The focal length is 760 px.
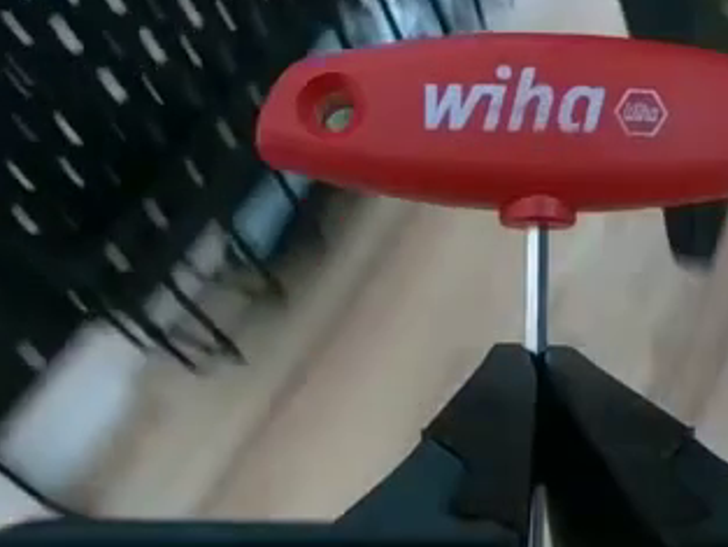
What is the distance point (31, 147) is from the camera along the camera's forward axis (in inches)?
12.27

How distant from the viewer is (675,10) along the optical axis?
0.422 feet

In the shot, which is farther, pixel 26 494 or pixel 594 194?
pixel 26 494

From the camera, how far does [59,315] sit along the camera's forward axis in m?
0.33

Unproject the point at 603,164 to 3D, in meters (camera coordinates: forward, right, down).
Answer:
(0.095, 0.031, -0.014)

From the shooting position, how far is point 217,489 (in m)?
0.27

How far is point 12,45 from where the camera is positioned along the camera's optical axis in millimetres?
301

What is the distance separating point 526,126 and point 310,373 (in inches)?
7.77

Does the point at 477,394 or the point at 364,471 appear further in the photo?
the point at 364,471

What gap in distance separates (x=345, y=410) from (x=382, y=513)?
20.3 cm

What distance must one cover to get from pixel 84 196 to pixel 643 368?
235 millimetres

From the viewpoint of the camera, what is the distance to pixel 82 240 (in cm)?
33.0

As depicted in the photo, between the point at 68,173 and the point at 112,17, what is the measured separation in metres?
0.07

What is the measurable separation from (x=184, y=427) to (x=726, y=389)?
0.646 feet

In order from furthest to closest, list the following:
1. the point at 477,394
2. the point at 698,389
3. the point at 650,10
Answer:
the point at 698,389
the point at 650,10
the point at 477,394

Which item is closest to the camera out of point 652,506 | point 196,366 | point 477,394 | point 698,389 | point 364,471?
point 652,506

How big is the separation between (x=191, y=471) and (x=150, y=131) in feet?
0.49

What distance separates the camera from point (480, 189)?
0.333 feet

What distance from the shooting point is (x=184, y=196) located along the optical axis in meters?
0.32

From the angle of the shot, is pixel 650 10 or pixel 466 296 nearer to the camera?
pixel 650 10

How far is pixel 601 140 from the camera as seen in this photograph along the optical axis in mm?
95

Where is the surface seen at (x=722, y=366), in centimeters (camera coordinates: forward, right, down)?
(20.0, 10.0, 2.6)

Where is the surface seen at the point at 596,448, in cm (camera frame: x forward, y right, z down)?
(7.1, 2.3, 1.7)
